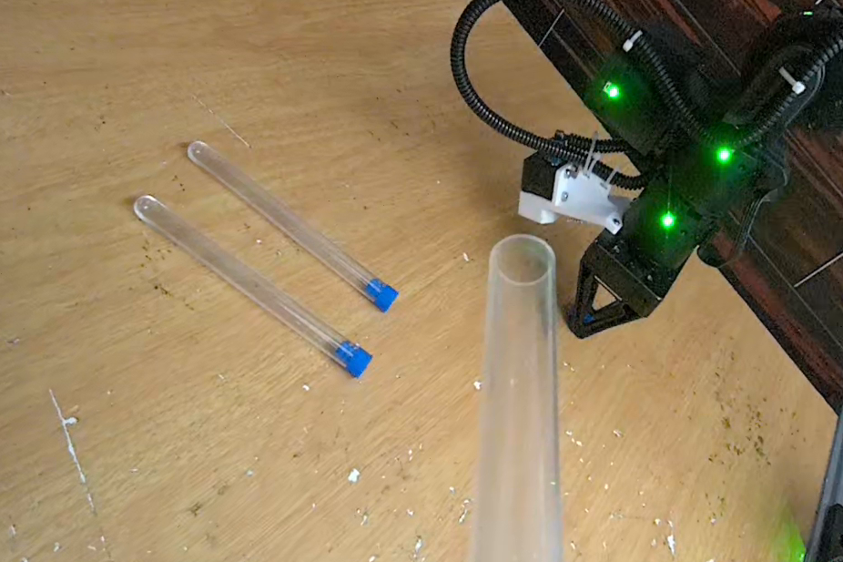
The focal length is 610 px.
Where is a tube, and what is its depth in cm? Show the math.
Location: (160, 219)
Opposite edges: (137, 200), (365, 368)
Span in the image = √((365 - 137)² + (368 - 200)²) = 283 px
Physical span ≈ 16.4 cm
Depth = focal length · physical span / span in the image = 610 · 16.4 / 283 = 35.3 cm
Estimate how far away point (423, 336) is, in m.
0.44
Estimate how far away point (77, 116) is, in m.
0.37
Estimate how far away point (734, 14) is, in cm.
69.2
